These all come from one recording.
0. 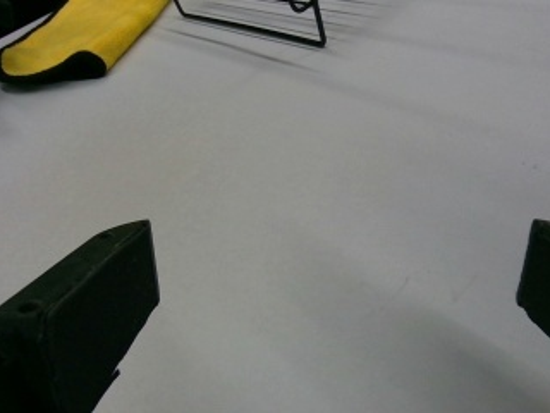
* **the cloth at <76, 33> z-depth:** 39 cm
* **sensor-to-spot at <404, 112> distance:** 20 cm
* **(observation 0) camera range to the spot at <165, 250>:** 19 cm
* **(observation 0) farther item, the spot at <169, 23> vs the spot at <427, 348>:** the spot at <169, 23>
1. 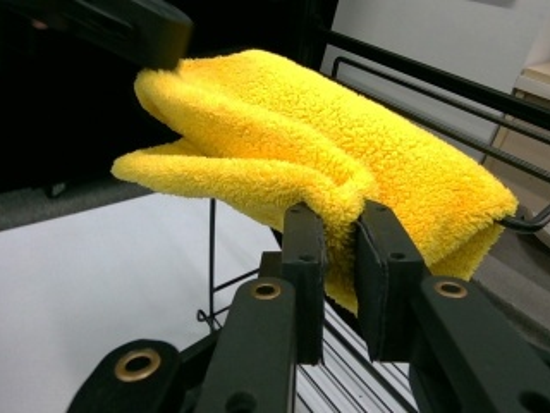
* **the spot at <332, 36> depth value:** 128 cm
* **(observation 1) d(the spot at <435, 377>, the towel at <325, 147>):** 8 cm
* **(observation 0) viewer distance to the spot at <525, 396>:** 11 cm
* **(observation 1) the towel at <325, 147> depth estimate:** 12 cm
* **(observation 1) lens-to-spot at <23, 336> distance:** 36 cm
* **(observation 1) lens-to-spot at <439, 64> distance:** 129 cm
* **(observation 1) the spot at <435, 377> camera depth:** 6 cm
